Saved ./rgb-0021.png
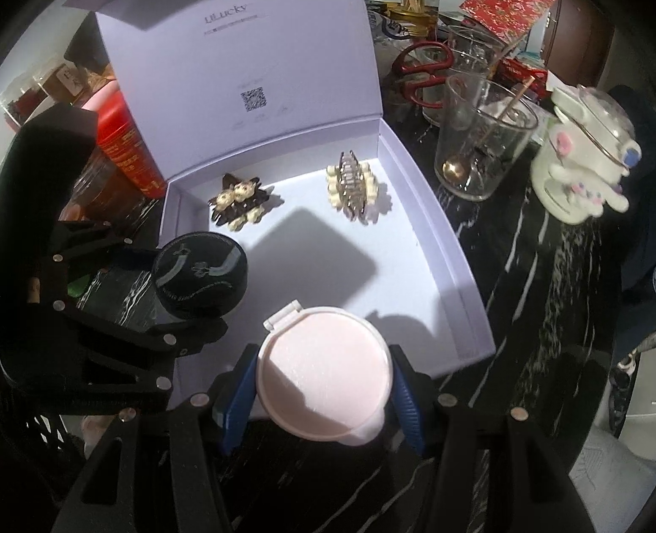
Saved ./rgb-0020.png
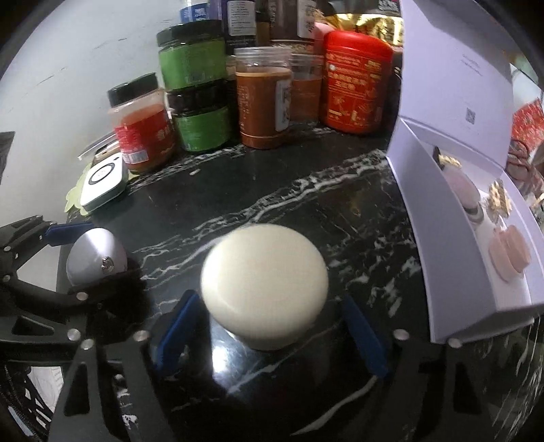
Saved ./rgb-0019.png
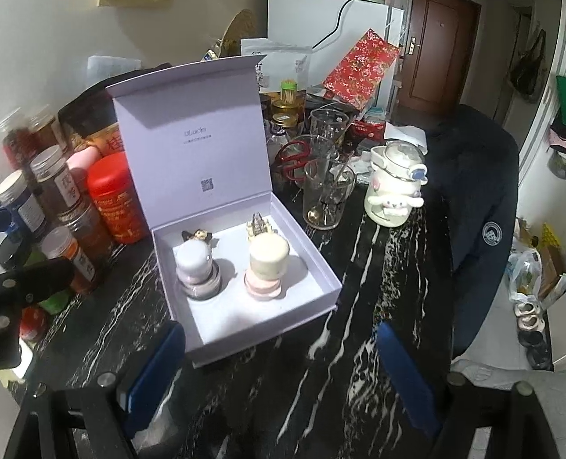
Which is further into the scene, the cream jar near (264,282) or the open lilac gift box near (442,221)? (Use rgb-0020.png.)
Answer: The open lilac gift box.
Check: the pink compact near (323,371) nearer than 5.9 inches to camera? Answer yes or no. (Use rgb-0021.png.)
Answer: Yes.
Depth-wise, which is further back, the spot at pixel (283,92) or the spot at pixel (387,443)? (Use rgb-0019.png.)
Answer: The spot at pixel (283,92).
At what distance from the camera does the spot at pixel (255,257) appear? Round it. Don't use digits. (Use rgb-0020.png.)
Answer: Three inches.
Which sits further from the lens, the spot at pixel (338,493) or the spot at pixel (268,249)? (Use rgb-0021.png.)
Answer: The spot at pixel (268,249).
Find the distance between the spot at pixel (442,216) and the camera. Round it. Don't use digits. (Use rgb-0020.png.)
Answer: Four inches.
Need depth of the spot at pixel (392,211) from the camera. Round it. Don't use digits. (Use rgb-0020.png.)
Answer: Seven inches.
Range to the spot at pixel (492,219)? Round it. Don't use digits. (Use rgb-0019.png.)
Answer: Eighteen inches.
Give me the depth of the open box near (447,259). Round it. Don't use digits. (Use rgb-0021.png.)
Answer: Seven inches.
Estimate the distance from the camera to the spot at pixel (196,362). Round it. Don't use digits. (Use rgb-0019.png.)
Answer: Twelve inches.
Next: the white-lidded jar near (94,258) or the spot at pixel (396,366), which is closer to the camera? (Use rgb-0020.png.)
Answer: The spot at pixel (396,366).
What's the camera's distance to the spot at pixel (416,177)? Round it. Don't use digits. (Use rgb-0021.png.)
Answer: Eight inches.
